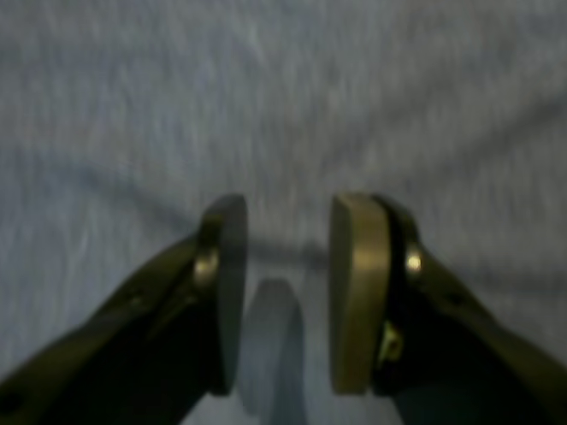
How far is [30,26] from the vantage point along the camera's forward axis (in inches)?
8.14

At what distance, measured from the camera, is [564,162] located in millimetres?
196

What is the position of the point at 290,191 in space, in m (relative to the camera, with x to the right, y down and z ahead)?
(0.003, -0.008, 0.189)

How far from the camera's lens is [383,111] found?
20.1 cm

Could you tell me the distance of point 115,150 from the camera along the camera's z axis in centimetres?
19.2

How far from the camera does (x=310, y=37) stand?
0.21m

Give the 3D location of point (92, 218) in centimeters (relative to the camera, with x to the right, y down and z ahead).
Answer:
(-7.3, 0.3, 18.3)

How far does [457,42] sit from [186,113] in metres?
0.12

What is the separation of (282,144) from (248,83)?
0.03m

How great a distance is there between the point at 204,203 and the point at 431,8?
5.43 inches

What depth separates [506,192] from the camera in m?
0.19

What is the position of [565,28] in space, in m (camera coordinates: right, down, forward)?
(0.132, -0.086, 0.218)

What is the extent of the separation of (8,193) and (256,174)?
0.10m

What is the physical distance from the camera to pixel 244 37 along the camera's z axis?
0.21 meters

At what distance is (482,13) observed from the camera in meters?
0.22

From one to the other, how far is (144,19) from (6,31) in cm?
5.6

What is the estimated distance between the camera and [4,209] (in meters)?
0.18

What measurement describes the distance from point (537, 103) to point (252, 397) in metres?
0.17
